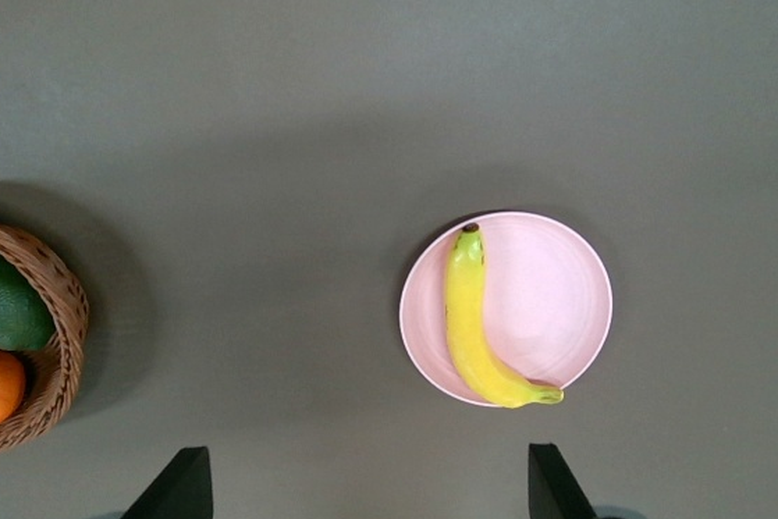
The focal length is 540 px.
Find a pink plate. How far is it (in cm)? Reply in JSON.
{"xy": [549, 291], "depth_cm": 51.5}
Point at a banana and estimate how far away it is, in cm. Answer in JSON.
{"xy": [480, 368], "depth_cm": 50.8}
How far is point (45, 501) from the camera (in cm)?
60.5
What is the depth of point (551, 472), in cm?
12.9
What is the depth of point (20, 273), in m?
0.455
